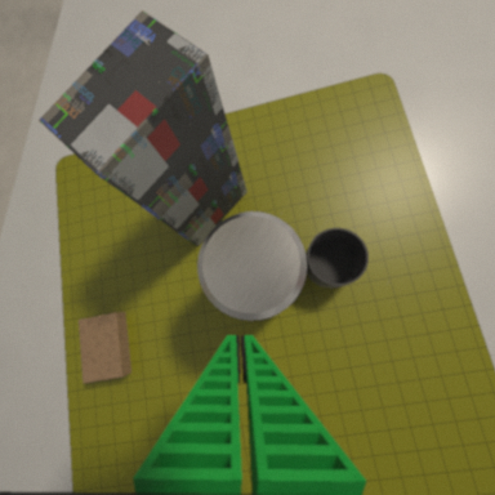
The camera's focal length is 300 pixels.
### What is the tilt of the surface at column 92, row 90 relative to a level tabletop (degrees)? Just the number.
0

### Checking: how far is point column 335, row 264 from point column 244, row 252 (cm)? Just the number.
13.7

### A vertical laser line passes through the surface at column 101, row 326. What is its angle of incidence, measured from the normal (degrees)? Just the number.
0

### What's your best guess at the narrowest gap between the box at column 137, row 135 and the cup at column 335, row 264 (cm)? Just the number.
8.6

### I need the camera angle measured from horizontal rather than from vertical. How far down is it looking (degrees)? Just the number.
78

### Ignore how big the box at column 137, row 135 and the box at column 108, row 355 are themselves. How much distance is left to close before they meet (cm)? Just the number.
10.0

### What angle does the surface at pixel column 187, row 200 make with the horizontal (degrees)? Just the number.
90

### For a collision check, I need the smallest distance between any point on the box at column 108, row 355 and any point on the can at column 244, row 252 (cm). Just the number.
11.2

